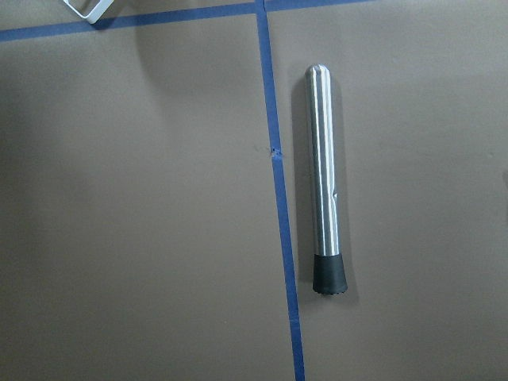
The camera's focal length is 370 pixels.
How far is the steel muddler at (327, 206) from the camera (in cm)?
33.3
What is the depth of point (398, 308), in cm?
36.5
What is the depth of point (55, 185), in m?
0.345
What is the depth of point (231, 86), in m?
0.343
